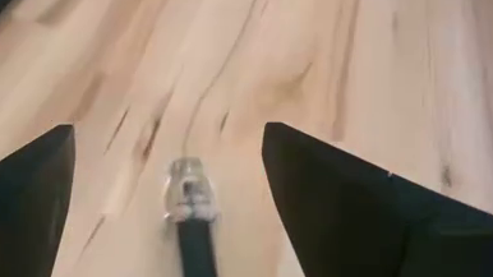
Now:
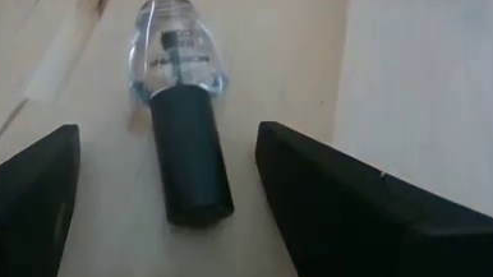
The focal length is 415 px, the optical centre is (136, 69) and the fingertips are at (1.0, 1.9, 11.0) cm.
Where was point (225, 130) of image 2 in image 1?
[218, 244]
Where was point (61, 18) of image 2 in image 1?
[123, 161]
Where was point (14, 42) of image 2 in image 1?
[95, 177]
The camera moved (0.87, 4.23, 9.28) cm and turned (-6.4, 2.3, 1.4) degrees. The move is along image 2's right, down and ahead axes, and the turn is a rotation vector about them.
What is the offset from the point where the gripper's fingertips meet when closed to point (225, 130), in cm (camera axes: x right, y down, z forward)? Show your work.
In image 1: (218, 244)
Lens distortion: small
Corrected for the turn = (218, 244) rotated by (6.4, -2.3, -1.4) degrees = (201, 189)
Disparity in y = 189 - 130 = 59 px
Pixels from centre = 189 - 69 = 120 px
Depth = (focal length × move down - pixels from centre × move ahead) / disparity = (415 × 4.23 - 120 × 9.28) / 59 = (1755.45 - 1113.6) / 59 = 641.85 / 59 = 10.9 cm
Right of the camera = (x - centre x) × depth / focal length = (225 - 136) × 10.9 / 415 = 2.3 cm
Down from the camera = (y - centre y) × depth / focal length = (130 - 69) × 10.9 / 415 = 1.6 cm
From the fingertips = (right, down, depth) - fingertips = (2.3, 1.6, 10.9) - (1.0, 1.9, 11.0) = (1.3, -0.3, -0.1) cm
Between the fingers? yes
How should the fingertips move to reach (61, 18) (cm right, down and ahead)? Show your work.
In image 1: (123, 161)
Lens distortion: small
Corrected for the turn = (123, 161) rotated by (6.4, -2.3, -1.4) degrees = (108, 114)
Disparity in y = 114 - 18 = 96 px
Pixels from centre = 114 - 69 = 45 px
Depth = (focal length × move down - pixels from centre × move ahead) / disparity = (415 × 4.23 - 45 × 9.28) / 96 = (1755.45 - 417.6) / 96 = 1337.85 / 96 = 13.9 cm
Right of the camera = (x - centre x) × depth / focal length = (61 - 136) × 13.9 / 415 = -2.5 cm
Down from the camera = (y - centre y) × depth / focal length = (18 - 69) × 13.9 / 415 = -1.7 cm
From the fingertips = (right, down, depth) - fingertips = (-2.5, -1.7, 13.9) - (1.0, 1.9, 11.0) = (-3.5, -3.6, 2.9) cm
Between the fingers? no
